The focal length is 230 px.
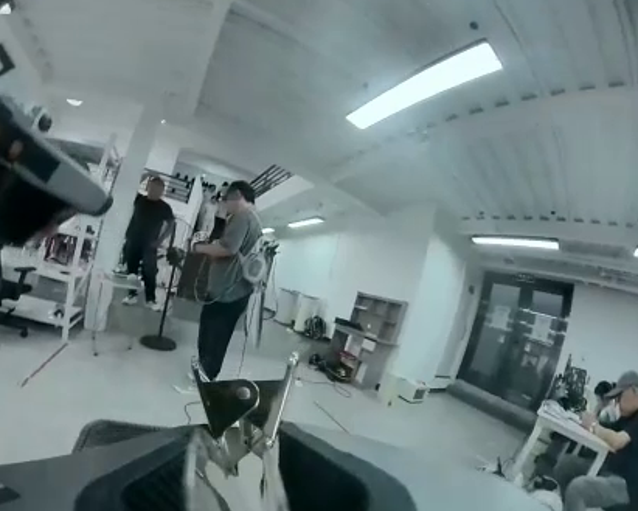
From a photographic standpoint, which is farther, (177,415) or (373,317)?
(373,317)

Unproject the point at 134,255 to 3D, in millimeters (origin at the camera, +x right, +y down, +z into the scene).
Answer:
(-2172, -98, 2263)

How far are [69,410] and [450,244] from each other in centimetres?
481.1

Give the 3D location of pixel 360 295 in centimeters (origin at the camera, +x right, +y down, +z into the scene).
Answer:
(69.6, 64.0, 388.7)

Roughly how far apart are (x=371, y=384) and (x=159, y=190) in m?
3.788

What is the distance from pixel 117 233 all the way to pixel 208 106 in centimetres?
188.6

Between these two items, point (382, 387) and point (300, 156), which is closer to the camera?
point (382, 387)

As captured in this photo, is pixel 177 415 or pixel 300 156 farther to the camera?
pixel 300 156

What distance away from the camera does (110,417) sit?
79.6cm

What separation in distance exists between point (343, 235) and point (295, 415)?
3615mm

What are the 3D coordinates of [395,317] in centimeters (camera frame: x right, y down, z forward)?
(109.4, 83.2, 328.7)

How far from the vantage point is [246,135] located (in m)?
2.850

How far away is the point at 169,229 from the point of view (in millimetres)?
2556

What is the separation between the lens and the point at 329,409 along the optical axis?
2043 millimetres

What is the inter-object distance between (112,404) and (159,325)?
1.628 metres

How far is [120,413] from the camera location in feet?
2.818

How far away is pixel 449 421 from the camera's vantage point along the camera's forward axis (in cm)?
259.6

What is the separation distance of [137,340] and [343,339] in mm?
3065

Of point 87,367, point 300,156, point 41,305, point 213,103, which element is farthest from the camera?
point 300,156

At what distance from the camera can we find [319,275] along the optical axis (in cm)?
496.2

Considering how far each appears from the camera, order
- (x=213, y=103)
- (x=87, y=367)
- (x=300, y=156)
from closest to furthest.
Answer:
(x=87, y=367) < (x=213, y=103) < (x=300, y=156)

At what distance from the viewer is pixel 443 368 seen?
4.087 m

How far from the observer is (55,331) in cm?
128.8
